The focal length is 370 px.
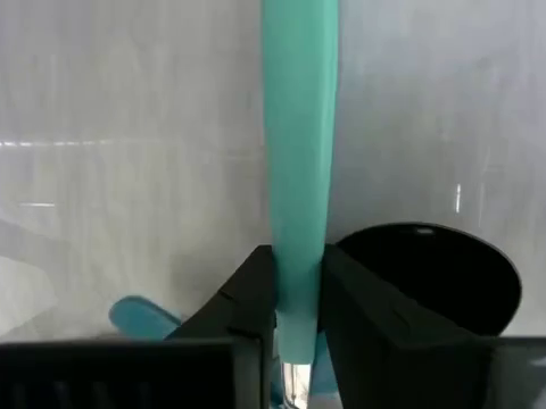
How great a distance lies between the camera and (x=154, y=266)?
4.73 inches

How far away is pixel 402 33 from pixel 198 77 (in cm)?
5.5

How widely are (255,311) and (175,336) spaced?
0.01 meters

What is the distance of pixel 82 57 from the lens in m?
0.11

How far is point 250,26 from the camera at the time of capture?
0.10 metres

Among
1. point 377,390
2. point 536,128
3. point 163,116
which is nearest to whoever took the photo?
point 377,390

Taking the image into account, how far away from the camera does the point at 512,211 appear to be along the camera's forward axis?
0.305 feet

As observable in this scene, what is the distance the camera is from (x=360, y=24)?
92mm

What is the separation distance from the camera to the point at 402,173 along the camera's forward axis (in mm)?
97

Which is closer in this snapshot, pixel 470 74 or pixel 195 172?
pixel 470 74

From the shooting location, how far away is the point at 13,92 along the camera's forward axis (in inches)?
4.66

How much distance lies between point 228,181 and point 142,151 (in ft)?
0.09

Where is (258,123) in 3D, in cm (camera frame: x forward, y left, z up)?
(10.3, 0.4, 2.3)

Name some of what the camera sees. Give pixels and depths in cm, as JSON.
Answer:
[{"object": "teal-handled spoon", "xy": [297, 170], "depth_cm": 8.5}]

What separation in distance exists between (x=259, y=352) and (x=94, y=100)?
93mm

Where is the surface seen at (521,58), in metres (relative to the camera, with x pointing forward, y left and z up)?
(0.086, -0.058, 0.034)

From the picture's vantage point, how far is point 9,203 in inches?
5.04

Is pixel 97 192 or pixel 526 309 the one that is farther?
pixel 97 192
